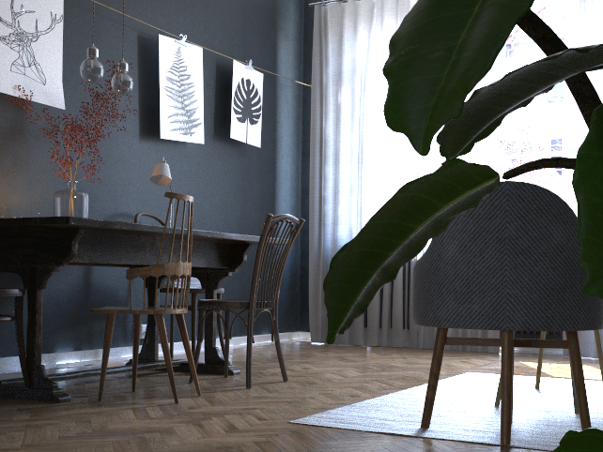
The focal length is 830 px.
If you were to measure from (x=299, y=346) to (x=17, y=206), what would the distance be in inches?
104

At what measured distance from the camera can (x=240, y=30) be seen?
6380mm

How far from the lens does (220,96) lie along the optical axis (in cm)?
612

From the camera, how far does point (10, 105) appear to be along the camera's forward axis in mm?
4464

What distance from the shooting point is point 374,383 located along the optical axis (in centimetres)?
408

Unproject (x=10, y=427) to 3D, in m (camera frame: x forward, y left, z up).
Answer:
(2.74, 0.96, -0.67)

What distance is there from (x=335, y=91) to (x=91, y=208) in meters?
2.58

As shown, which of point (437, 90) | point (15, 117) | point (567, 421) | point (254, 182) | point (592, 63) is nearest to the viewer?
point (437, 90)

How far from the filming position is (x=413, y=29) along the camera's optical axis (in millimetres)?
396

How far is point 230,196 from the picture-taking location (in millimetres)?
6204

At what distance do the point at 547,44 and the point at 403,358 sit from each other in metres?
5.01

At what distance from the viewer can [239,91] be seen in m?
6.15

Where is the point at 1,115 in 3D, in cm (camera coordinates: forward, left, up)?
(441, 155, 57)

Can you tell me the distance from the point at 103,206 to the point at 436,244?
2867 mm

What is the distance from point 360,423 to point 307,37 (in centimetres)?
489

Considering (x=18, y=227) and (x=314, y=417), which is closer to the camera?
(x=314, y=417)

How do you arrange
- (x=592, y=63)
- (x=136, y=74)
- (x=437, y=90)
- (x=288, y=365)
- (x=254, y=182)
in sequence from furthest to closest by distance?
(x=254, y=182), (x=136, y=74), (x=288, y=365), (x=592, y=63), (x=437, y=90)

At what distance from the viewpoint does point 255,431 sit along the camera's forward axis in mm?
2700

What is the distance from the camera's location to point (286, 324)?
6.86 meters

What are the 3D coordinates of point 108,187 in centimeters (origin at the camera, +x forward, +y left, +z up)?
(508, 116, 23)

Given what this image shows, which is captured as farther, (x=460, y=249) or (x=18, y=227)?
(x=18, y=227)

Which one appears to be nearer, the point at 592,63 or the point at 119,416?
the point at 592,63

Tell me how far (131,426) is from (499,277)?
1309mm
